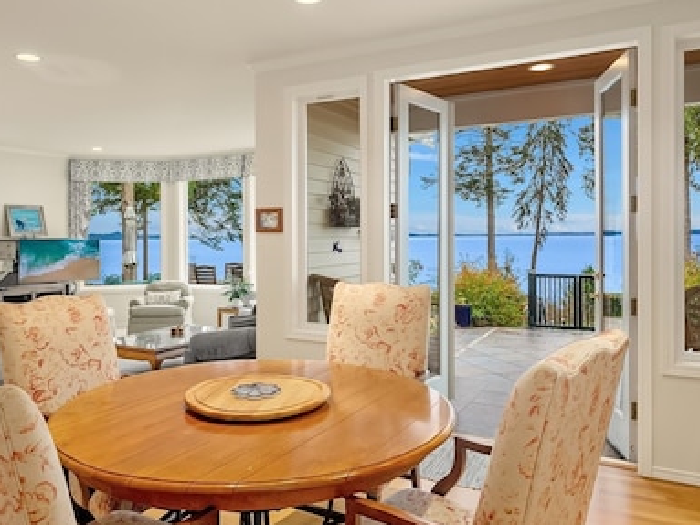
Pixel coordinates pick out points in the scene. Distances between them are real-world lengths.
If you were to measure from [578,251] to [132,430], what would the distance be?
28.6 feet

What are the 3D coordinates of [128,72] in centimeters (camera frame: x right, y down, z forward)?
(-168, -144, 443)

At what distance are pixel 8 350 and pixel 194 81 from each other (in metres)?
3.04

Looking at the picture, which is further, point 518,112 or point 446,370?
point 518,112

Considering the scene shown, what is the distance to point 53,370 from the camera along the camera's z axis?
235 cm

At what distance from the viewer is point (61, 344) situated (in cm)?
238

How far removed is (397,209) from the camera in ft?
13.0

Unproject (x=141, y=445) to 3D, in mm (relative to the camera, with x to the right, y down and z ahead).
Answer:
(-553, 482, 1581)

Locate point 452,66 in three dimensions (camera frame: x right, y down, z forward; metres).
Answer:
(0.61, -1.18, 3.65)

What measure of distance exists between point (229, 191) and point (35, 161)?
2741mm

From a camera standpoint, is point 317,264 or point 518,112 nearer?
point 317,264

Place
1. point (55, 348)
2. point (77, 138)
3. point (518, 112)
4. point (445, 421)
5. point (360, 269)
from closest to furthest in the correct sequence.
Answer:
point (445, 421), point (55, 348), point (360, 269), point (518, 112), point (77, 138)

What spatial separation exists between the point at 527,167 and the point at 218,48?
22.3 ft

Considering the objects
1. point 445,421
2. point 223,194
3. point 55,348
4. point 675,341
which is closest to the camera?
point 445,421

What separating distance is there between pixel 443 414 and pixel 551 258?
8.09 metres

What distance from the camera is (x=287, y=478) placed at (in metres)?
1.39

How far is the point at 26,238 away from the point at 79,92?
3533 millimetres

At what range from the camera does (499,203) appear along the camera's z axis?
9824 millimetres

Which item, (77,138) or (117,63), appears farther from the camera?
(77,138)

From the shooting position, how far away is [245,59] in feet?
13.6

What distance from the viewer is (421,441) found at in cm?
164

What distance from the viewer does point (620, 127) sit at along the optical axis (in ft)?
11.5

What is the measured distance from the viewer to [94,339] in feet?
8.26
